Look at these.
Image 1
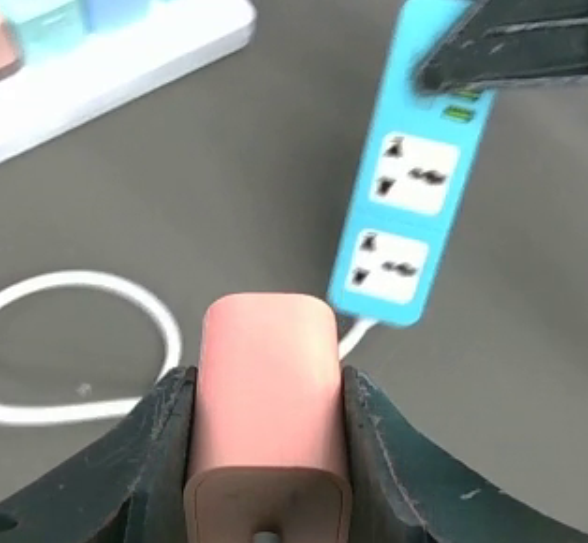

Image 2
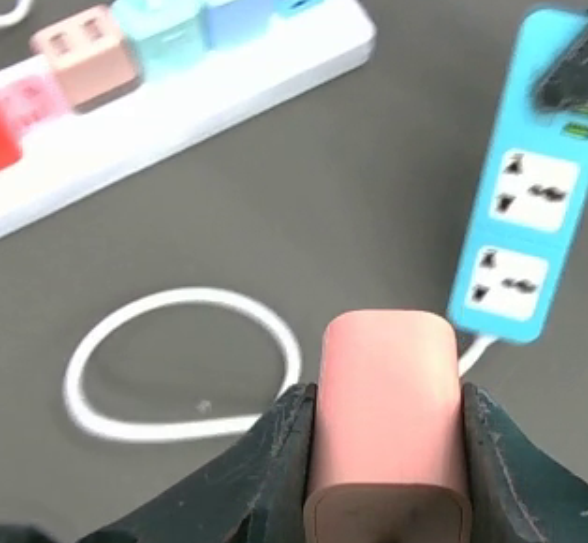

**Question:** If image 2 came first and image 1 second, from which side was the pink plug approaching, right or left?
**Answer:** Right

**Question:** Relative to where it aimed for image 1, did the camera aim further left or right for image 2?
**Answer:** Left

